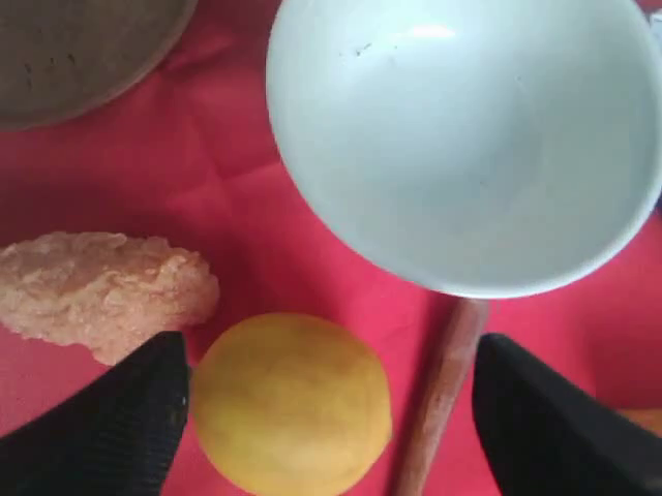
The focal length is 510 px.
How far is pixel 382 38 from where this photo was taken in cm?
20.5

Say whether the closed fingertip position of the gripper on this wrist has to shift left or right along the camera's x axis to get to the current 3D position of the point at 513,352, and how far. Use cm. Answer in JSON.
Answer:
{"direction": "right", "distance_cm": 3.6}

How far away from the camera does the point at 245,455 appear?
0.132 m

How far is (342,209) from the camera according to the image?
0.496 feet

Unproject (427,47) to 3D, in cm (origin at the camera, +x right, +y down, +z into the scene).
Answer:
(4.0, -7.3, 20.8)

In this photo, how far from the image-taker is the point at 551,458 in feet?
0.275

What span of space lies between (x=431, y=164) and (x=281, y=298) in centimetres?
7.8

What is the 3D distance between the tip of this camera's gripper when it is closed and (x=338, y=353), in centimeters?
2.8

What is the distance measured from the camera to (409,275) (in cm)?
14.3

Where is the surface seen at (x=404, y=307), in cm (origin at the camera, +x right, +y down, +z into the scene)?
(2.9, 3.1, 19.5)

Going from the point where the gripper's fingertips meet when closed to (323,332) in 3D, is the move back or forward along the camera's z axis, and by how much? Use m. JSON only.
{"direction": "forward", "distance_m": 0.033}

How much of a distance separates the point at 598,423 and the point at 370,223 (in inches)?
3.62

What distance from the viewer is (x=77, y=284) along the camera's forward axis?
159mm

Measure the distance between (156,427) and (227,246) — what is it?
0.095m

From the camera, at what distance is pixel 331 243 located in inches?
7.68

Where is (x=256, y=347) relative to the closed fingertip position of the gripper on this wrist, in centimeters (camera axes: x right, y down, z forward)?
(-2.2, 0.0, 2.3)

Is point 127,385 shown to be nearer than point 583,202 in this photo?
Yes

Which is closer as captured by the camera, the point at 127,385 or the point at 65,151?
the point at 127,385

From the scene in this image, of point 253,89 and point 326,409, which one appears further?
point 253,89

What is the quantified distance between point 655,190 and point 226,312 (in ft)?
0.480

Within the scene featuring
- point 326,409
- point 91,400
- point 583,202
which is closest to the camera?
point 91,400

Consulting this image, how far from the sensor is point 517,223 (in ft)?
0.605

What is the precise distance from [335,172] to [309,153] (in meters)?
0.021

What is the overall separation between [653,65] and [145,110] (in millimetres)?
177

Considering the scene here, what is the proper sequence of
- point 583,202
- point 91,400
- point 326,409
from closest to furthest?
point 91,400, point 326,409, point 583,202

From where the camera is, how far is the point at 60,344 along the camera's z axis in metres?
0.164

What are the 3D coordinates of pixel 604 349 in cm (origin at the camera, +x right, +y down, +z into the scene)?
(10.9, 4.8, 20.3)
